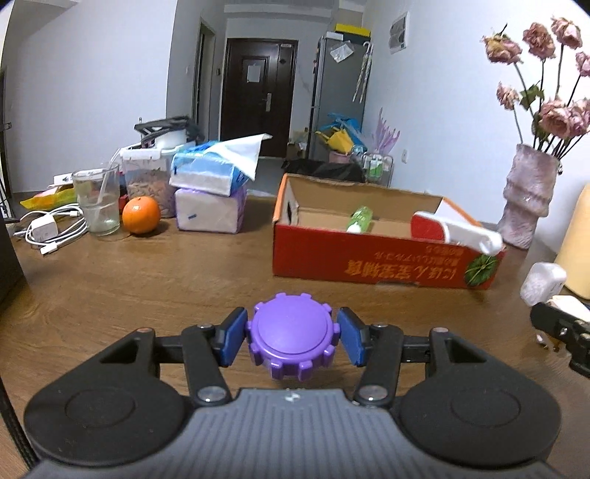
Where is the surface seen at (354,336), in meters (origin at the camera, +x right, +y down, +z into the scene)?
(0.026, 0.040, 0.114)

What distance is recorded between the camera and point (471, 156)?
104.4cm

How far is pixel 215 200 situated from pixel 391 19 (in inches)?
102.77

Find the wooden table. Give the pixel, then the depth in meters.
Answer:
(148,287), 0.287 meters

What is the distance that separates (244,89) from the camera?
4.027m

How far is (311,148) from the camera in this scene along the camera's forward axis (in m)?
2.979

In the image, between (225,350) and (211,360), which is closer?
(211,360)

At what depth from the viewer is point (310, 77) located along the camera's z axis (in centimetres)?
399.0

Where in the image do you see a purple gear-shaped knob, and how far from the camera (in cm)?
[293, 341], 12.8 cm

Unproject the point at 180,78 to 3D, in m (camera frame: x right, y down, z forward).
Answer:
(-1.211, -1.792, 2.371)

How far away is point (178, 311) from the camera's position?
26.4cm

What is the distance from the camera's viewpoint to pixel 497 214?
2.899 feet

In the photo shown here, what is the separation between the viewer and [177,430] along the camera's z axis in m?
0.044

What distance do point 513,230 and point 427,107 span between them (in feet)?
4.170

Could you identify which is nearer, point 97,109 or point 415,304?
point 415,304

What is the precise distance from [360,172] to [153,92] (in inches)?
82.05

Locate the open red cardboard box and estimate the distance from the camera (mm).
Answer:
[380,264], 320 mm

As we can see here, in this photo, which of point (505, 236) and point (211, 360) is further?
point (505, 236)

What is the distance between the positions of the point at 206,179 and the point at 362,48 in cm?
296.6

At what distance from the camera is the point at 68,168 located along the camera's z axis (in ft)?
7.445

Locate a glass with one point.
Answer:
(98, 203)
